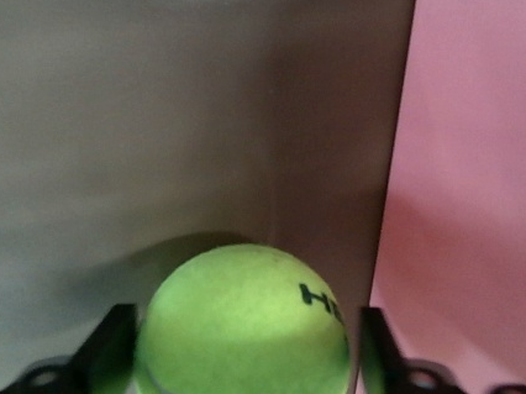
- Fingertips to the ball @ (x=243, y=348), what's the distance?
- 4.2 cm
